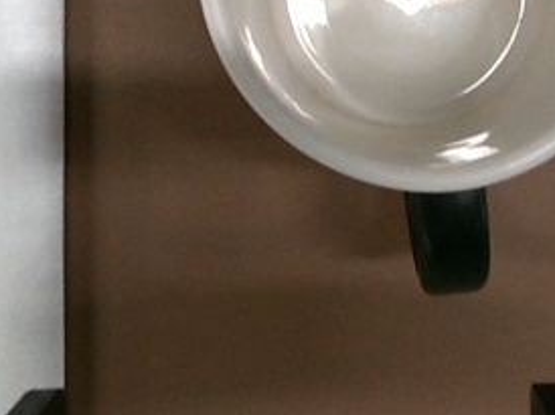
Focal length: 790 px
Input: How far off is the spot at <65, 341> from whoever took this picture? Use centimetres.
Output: 27.1cm
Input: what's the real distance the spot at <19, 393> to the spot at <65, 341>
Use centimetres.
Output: 2.3cm
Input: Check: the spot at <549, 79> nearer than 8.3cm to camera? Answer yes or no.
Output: No
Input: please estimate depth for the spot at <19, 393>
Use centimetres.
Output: 27.4cm
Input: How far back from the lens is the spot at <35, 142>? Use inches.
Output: 10.1in
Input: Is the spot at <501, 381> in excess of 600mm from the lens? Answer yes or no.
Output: No
